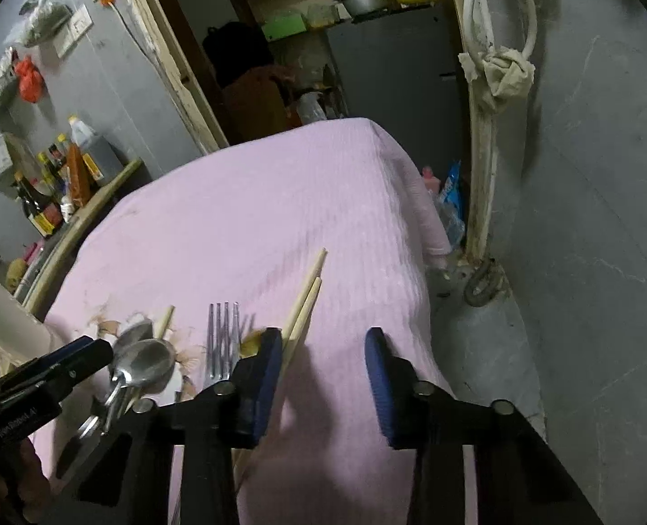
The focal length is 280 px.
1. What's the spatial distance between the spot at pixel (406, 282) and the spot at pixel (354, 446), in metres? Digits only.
0.088
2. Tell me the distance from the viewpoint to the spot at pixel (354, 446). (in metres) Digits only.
0.093
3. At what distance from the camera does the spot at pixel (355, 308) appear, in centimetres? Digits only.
14.2
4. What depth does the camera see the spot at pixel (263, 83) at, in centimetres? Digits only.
125.5
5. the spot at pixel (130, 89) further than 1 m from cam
no
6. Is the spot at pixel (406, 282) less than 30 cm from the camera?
yes
